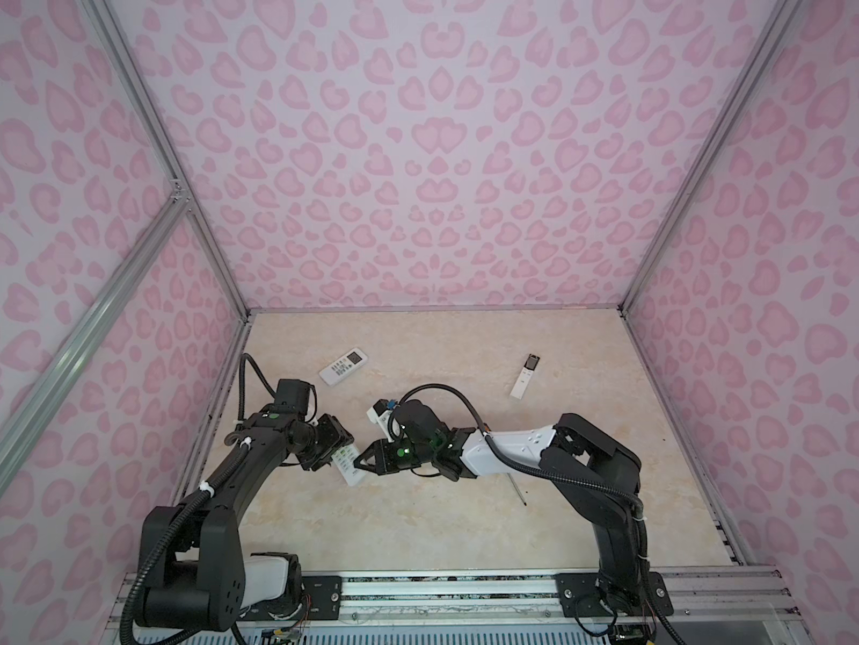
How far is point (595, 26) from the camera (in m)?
0.748
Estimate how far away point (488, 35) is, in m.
0.762
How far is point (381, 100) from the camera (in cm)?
83.6
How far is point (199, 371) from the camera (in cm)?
104.5
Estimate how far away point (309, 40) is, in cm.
75.7
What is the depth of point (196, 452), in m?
0.976
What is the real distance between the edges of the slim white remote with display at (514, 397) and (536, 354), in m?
0.145
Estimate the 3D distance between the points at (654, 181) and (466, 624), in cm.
104.6
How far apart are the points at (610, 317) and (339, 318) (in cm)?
82.2
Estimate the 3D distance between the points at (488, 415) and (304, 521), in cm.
47.7
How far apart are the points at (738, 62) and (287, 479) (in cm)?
124.6
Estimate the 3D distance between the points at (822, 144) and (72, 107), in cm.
125.7
